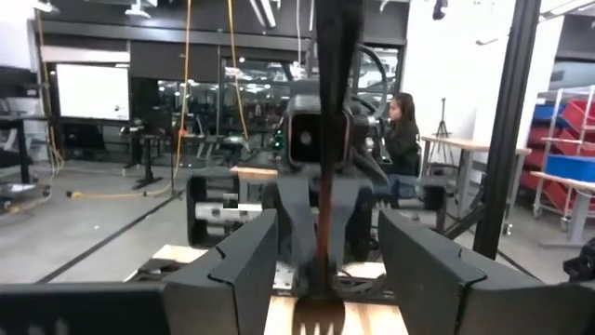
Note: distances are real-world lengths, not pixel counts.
<question>Checking: how far is point (x=125, y=240) from point (x=378, y=39)?</question>
<answer>About 4.46 meters apart.</answer>
<question>distance camera point (x=125, y=240)</question>
<answer>Around 2.66 meters.</answer>
<question>Work out how far point (x=169, y=270) is from the camera's viewpoint.</question>
<answer>0.69 meters.</answer>
<question>How much distance separates the camera from point (x=433, y=80)?</question>
<answer>Roughly 4.66 meters from the viewpoint.</answer>
<question>Can you tell how far point (x=73, y=53) is from the camera?</question>
<answer>About 4.32 meters.</answer>
<question>Could you estimate how far point (x=378, y=39) is from the camera?</question>
<answer>About 4.81 meters.</answer>
<question>Where along the depth axis is point (x=547, y=268), counting from the camera?</question>
<answer>Looks like 2.64 meters.</answer>
